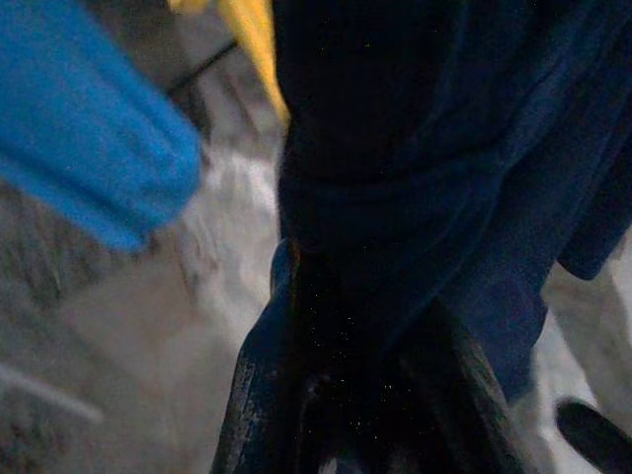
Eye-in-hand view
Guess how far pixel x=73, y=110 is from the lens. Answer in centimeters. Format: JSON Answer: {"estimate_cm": 61.2}
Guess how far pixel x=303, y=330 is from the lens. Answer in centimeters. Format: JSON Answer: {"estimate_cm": 6.0}
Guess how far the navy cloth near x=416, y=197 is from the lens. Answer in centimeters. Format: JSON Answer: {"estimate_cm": 5.9}
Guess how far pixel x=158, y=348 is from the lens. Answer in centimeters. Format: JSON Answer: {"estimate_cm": 87.8}
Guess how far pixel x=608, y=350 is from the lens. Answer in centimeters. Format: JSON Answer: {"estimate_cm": 69.4}
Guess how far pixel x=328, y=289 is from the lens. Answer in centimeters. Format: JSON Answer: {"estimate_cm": 6.4}
